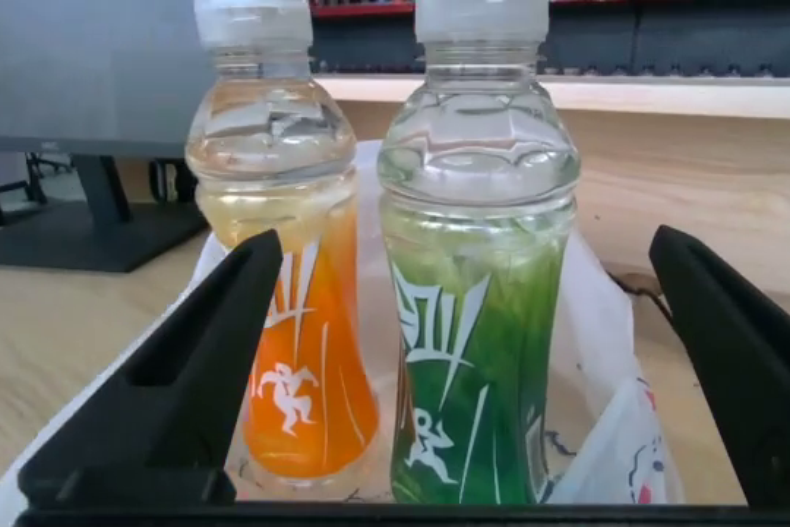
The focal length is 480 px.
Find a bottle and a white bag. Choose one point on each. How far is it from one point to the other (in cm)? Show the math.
Bottle: at (480, 155), depth ≈ 14.3 cm
White bag: at (609, 463), depth ≈ 21.2 cm
Gap across the image ≈ 13.6 cm
Depth gap = 21.2 - 14.3 = 6.9 cm
Total distance = sqrt(gap across the image^2 + depth gap^2) = sqrt(13.6^2 + 6.9^2) = 15.3 cm
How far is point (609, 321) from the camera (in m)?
0.265
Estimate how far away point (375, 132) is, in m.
0.538
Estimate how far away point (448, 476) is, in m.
0.186
